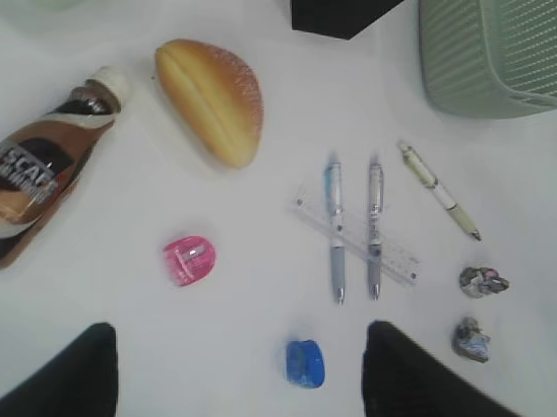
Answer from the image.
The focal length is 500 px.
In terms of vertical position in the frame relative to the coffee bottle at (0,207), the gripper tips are further down.
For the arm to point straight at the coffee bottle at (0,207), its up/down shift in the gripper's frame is 29mm down.
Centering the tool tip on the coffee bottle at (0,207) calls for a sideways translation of 149mm to the left.
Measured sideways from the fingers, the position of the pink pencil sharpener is 39mm to the left.
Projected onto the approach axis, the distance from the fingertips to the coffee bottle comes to 197mm.
